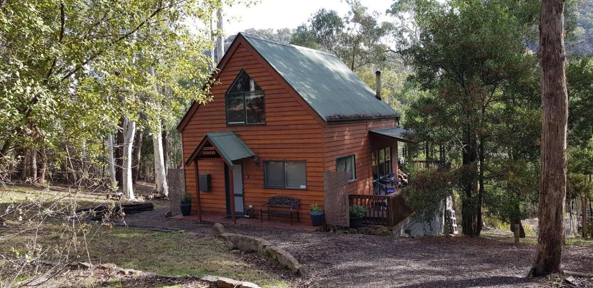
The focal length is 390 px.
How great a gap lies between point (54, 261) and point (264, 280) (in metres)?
4.46

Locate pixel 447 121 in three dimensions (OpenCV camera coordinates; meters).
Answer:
(4.62, -0.68, 12.00)

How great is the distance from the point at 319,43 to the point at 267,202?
25974 mm

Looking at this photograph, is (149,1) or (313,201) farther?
(313,201)

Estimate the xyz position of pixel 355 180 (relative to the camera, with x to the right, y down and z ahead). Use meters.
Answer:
(2.28, 1.41, 15.12)

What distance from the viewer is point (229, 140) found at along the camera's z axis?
14.4 meters

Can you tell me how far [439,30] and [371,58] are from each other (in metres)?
24.7

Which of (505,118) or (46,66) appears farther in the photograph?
(505,118)

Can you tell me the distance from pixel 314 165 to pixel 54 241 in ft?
25.9

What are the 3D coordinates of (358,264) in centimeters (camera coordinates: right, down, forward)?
(142, 277, 907)

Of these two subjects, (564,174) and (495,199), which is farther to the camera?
(495,199)

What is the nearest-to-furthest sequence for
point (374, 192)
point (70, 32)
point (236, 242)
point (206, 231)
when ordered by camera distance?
1. point (70, 32)
2. point (236, 242)
3. point (206, 231)
4. point (374, 192)

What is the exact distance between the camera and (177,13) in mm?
10164

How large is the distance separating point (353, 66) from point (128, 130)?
2295 cm

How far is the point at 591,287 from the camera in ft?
22.5

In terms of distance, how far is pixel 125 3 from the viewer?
889 centimetres

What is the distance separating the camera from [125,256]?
9336 millimetres

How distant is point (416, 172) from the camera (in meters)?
12.2

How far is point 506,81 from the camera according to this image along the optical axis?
41.0 ft

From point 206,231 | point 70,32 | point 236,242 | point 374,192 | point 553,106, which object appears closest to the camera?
point 553,106

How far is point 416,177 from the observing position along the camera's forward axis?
12055 millimetres

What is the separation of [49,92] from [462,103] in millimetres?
10478

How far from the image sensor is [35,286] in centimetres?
526
